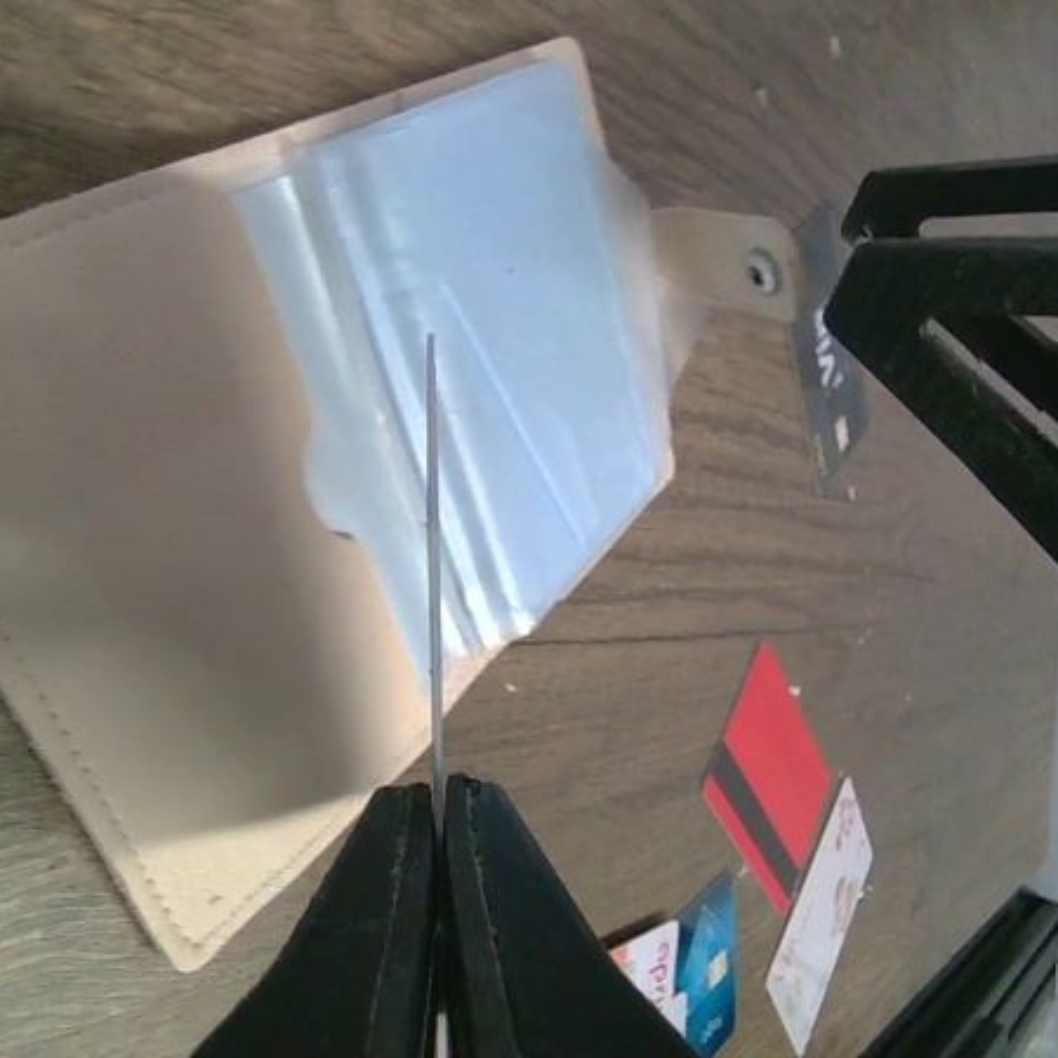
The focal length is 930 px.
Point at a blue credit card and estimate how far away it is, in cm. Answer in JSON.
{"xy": [710, 922], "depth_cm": 26.6}
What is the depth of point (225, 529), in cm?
13.5
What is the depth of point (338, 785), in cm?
15.6
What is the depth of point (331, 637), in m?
0.149
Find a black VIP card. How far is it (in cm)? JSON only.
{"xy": [830, 375], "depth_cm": 31.3}
